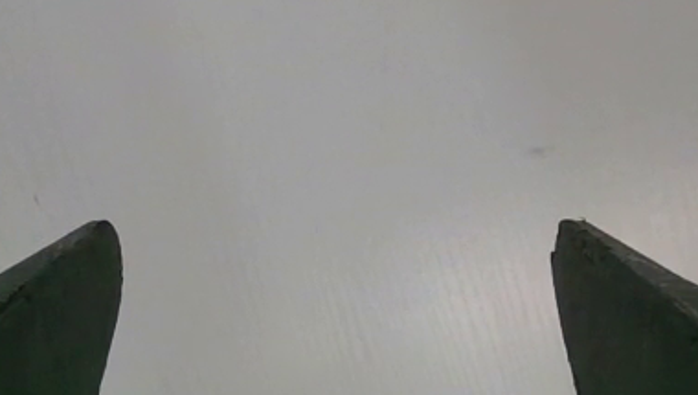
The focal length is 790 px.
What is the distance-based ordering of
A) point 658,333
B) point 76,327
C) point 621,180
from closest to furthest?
point 658,333 < point 76,327 < point 621,180

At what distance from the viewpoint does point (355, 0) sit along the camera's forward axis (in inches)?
10.45

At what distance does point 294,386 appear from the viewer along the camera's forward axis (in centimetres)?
30.9

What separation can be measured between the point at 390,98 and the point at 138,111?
8.8cm

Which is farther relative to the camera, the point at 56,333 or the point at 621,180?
the point at 621,180

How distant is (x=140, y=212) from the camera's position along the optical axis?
28.4cm

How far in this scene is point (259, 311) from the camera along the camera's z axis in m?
0.299

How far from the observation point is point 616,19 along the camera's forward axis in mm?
272

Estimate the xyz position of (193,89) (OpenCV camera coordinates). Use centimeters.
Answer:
(-5.4, -3.8, 27.2)

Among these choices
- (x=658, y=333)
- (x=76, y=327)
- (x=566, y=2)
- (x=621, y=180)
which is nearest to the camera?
(x=658, y=333)

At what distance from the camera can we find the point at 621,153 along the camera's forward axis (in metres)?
0.287

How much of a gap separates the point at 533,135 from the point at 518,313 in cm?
7.0

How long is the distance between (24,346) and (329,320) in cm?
20.0

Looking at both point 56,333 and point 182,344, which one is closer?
point 56,333

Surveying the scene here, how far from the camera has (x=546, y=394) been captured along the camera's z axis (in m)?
0.316

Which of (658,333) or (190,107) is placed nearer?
(658,333)

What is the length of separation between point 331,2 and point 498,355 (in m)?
0.149

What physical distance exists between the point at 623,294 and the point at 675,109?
0.191m

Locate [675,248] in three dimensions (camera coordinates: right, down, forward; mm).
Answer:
(123, 19, 300)

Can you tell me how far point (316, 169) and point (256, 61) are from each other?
1.74 inches

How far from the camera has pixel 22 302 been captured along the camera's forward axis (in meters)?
0.105

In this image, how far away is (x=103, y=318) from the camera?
140mm

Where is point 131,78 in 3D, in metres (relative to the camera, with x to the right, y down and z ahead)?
(-0.075, -0.041, 0.269)
